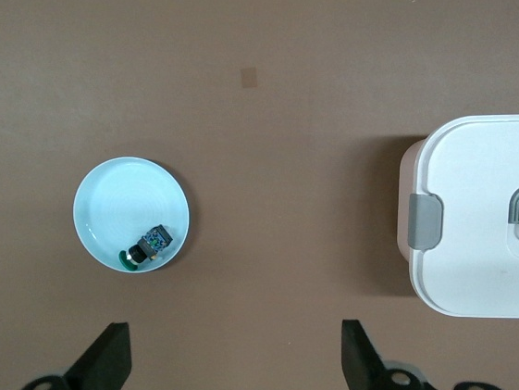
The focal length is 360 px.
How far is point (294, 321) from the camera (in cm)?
59.4
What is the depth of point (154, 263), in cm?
57.4
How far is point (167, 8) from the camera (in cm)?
53.9
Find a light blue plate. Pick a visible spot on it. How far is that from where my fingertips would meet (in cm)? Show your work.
Where the fingertips would meet: at (238, 328), depth ≈ 16.4 cm
Light blue plate: at (129, 195), depth ≈ 57.4 cm
Forward = object depth − fingertip depth = 57.4 − 16.4 = 41.0 cm
Right of the fingertips ≈ -20.0 cm
Down from the fingertips ≈ -5.8 cm
Distance = √(forward² + right² + down²) = √(41.0² + (-20.0)² + (-5.8)²) = 46.0 cm
